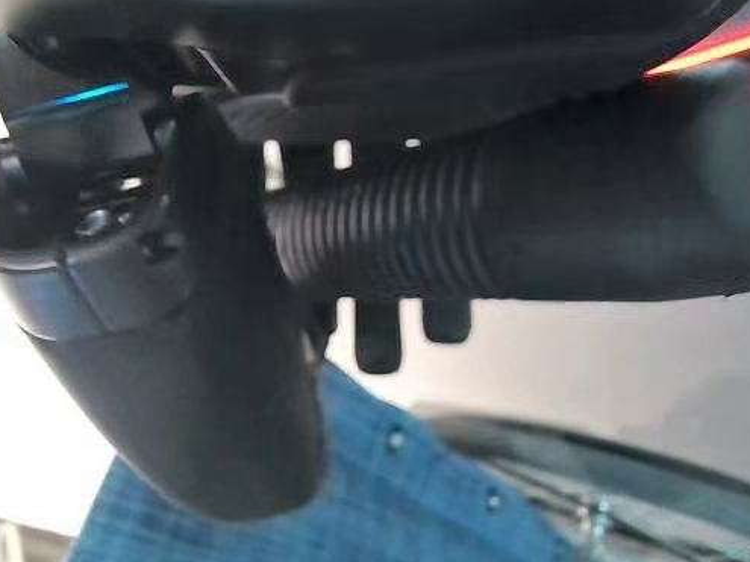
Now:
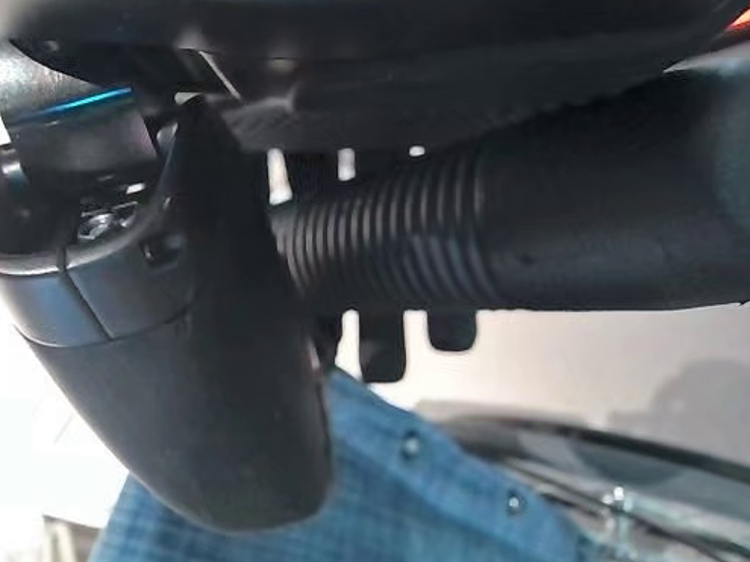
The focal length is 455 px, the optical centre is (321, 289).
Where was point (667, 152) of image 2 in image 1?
on the gripper
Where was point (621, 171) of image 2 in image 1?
on the gripper
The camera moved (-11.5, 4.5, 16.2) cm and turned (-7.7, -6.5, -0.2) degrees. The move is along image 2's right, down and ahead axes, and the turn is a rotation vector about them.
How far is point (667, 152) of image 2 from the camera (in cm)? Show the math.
Match in image 1: it moves with the camera, so can't triangulate
Depth ≈ 5.6 cm
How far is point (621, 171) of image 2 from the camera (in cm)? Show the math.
Match in image 1: it moves with the camera, so can't triangulate
Depth ≈ 5.8 cm
